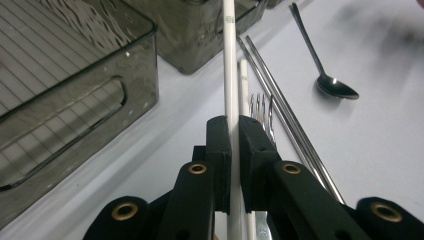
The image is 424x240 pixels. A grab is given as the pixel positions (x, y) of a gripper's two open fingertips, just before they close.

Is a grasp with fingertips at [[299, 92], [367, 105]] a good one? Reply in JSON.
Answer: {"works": true}

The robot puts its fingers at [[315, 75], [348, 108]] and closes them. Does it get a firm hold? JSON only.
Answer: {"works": false, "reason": "slips"}

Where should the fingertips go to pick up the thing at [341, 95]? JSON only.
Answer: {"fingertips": [[304, 95], [362, 101]]}

